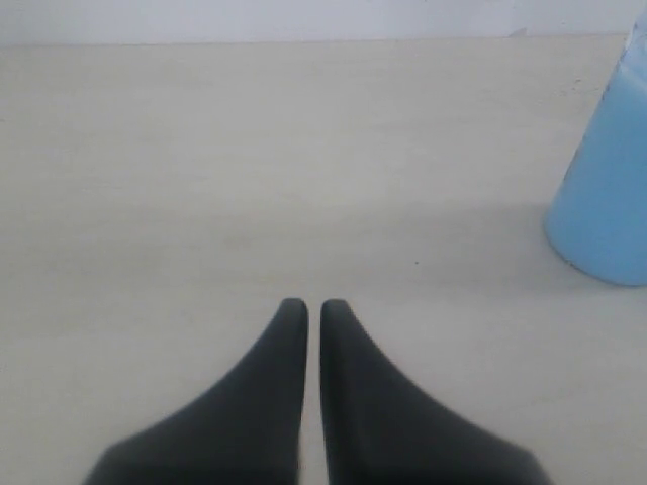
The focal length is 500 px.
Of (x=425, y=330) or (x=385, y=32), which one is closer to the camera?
(x=425, y=330)

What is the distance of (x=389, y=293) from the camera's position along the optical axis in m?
0.326

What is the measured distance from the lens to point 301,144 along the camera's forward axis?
1.473ft

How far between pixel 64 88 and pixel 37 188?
165 mm

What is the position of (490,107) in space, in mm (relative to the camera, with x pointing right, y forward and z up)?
(170, 502, 113)

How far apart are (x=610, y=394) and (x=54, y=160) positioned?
1.439 ft

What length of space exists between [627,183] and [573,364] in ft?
0.362

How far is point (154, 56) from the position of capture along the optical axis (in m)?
0.573

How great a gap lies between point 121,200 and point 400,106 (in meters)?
0.278

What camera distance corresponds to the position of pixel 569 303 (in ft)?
1.058

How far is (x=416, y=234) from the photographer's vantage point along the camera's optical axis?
367 mm

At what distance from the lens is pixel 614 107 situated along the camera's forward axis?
294mm

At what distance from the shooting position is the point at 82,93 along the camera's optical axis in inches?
20.05

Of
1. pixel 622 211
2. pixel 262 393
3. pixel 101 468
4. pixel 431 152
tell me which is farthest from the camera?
pixel 431 152

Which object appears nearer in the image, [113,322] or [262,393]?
[262,393]

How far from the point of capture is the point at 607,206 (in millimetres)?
312

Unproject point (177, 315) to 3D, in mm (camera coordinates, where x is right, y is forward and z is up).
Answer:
(-90, 311, -60)

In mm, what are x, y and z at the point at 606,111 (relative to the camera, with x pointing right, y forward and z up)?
(171, 303, 65)

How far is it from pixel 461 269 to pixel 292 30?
38.2 centimetres

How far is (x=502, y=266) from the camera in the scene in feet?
1.132

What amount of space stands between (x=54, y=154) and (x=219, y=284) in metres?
0.216

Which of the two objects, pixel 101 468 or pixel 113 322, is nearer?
pixel 101 468

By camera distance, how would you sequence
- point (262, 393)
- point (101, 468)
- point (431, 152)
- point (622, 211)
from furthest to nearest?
1. point (431, 152)
2. point (622, 211)
3. point (262, 393)
4. point (101, 468)
